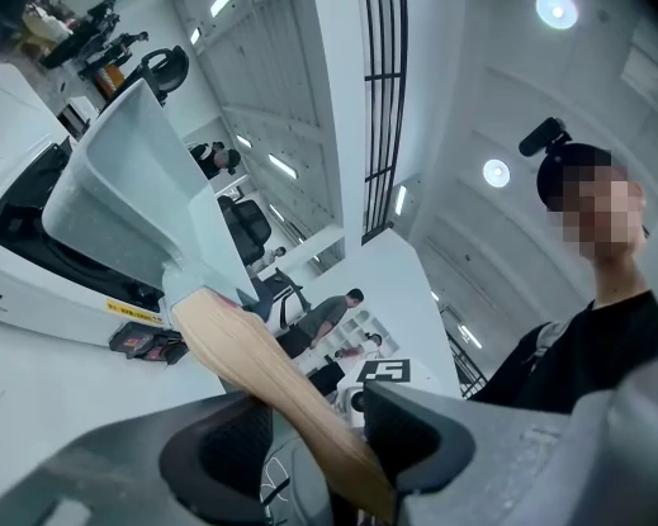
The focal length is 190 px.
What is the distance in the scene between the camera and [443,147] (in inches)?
129.16

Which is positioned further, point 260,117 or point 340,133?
point 260,117

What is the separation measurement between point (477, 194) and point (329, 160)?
3.121 meters

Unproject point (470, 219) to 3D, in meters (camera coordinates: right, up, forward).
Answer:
(3.125, 1.011, 3.757)

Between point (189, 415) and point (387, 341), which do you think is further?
point (387, 341)

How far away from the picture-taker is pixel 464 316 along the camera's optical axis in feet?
16.306

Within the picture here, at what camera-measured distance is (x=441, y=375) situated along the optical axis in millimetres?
2552

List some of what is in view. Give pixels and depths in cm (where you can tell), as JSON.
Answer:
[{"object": "handle", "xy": [271, 377], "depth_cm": 8.1}, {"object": "pan", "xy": [138, 200]}]

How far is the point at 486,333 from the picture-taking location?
14.566ft

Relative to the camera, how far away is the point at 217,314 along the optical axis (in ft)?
0.287

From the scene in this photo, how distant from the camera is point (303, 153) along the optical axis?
10.135 feet

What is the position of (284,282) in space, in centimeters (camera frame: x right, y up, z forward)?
(-58.9, -24.9, 248.3)

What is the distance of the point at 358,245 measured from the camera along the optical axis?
12.796ft

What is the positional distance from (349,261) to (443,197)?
8.792 feet

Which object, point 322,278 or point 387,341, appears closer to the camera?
point 387,341

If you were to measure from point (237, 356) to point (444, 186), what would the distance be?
4920 millimetres

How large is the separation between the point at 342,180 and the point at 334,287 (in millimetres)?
1901

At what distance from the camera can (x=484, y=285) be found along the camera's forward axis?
409.8cm
